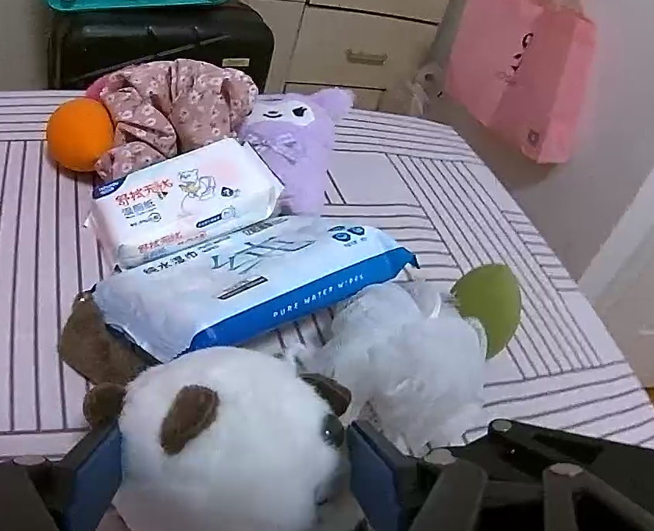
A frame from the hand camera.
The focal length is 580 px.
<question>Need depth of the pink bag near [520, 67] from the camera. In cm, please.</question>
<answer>96.3 centimetres</answer>
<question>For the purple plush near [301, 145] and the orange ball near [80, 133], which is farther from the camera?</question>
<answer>The purple plush</answer>
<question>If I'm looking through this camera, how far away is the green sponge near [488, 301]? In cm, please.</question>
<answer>26.7 centimetres</answer>
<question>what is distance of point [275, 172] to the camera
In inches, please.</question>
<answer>11.9 inches</answer>
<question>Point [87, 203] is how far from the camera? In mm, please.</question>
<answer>284 millimetres</answer>
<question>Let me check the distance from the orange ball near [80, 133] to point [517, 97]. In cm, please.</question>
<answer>87.1 centimetres</answer>
